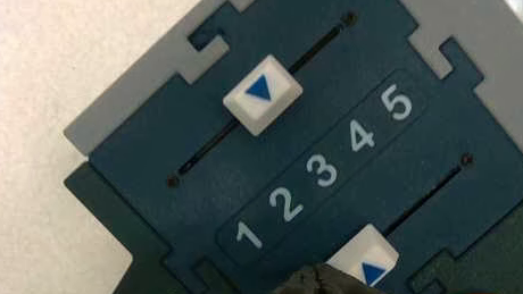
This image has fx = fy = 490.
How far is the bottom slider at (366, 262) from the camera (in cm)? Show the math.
True size ≈ 1.4 cm
Edges: (348, 242), (381, 278)
Size in pixels = √((381 - 348)² + (278 - 242)²) = 49 px
Depth = focal length × true size / size in pixels = 490 × 1.4 / 49 = 14.0 cm
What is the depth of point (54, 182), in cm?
23.3
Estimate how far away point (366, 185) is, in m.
0.151
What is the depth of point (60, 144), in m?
0.231
